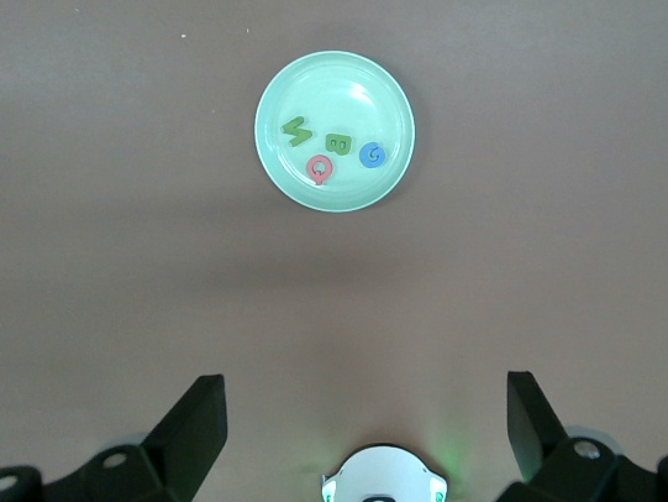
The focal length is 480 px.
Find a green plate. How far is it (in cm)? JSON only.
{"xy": [334, 119], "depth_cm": 61.0}
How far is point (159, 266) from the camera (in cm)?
65.8
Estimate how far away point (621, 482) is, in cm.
9.8
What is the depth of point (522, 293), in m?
0.66
